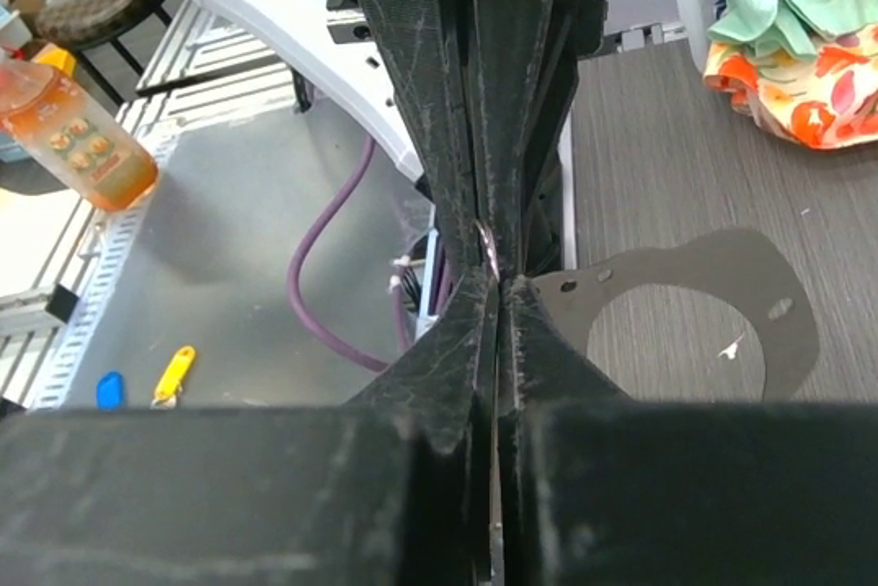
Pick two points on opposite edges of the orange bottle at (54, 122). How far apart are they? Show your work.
Actual span: about 7.6 cm
Edge pixels: (28, 152), (82, 92)
Span in pixels = sqrt((82 - 28)^2 + (152 - 92)^2) = 81 px
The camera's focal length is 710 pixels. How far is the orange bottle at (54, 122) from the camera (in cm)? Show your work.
Distance = focal length * actual span / span in pixels = 710 * 7.6 / 81 = 66.6 cm
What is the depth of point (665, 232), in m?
0.532
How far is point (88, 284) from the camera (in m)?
0.702
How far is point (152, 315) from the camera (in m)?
0.646
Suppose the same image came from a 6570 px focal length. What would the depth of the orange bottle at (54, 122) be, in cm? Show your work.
Distance = focal length * actual span / span in pixels = 6570 * 7.6 / 81 = 616.4 cm
